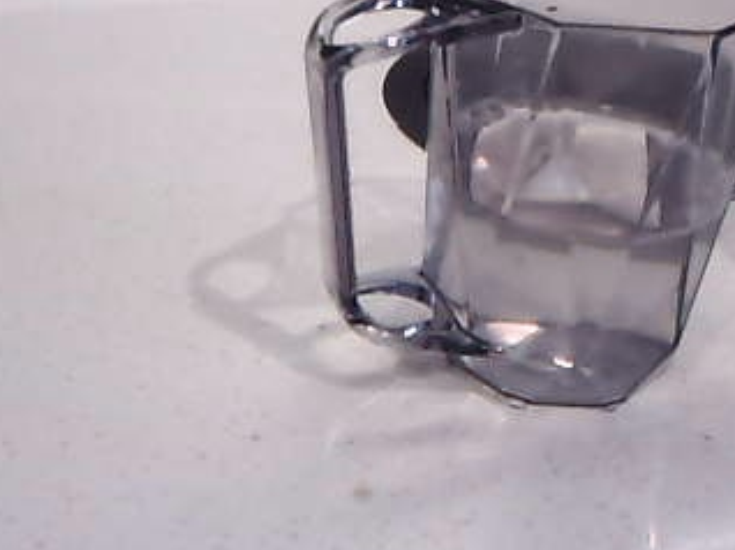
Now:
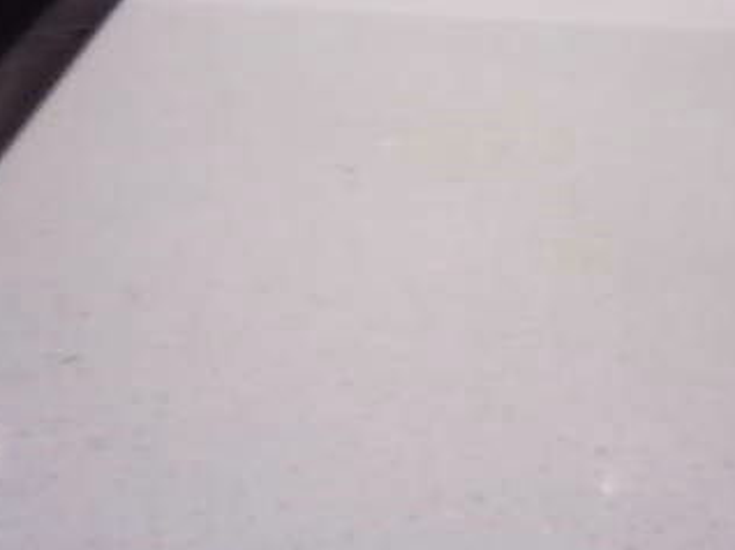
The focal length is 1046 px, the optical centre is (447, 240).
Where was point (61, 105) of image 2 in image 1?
out of view
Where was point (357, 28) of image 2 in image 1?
out of view
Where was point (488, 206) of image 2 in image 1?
out of view
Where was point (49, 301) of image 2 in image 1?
out of view
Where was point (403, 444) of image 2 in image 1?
out of view
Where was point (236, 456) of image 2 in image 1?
out of view
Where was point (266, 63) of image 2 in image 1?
out of view
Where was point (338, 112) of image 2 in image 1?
out of view
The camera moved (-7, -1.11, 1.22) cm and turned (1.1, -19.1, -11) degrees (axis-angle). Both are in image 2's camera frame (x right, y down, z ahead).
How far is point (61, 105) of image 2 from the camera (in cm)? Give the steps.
Same point in image 1: out of view, so can't triangulate
Depth by eye ≈ 38.7 cm
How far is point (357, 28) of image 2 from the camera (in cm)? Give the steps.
Same point in image 1: out of view, so can't triangulate
Depth by eye ≈ 46.7 cm
